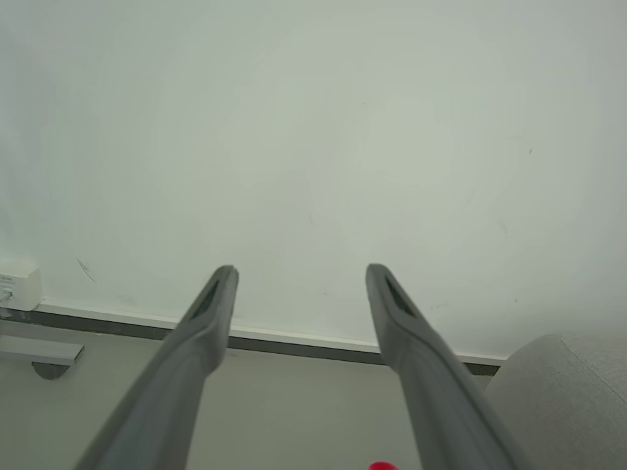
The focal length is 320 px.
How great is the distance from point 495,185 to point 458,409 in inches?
28.66

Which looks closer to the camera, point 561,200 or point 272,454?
point 272,454

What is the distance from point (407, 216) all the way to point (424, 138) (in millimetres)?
160

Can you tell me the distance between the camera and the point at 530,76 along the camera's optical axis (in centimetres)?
60.3

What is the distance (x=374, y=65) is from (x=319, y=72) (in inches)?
3.83

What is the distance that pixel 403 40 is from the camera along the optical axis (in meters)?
0.56

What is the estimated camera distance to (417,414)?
70mm

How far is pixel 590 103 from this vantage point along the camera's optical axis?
633 millimetres

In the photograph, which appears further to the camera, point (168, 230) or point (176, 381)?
point (168, 230)

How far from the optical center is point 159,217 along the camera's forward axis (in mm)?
639

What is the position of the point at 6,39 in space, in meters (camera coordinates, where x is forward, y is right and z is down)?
(0.493, -0.520, -0.335)

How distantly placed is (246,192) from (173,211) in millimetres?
157

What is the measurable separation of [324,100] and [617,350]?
64.4cm

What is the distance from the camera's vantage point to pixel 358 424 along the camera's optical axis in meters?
0.67

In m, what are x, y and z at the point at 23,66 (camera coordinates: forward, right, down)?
(0.512, -0.502, -0.296)

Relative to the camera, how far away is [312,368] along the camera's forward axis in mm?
791

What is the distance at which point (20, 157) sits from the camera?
567mm

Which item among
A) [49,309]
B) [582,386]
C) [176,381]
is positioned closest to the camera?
[176,381]

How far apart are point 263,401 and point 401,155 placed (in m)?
0.59

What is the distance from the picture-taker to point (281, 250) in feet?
2.28

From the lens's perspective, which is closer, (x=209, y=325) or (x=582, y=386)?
(x=209, y=325)

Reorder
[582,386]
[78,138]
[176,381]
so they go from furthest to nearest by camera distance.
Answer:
[78,138], [582,386], [176,381]

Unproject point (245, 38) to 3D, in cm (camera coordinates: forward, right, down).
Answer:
(53.6, -11.4, -33.1)
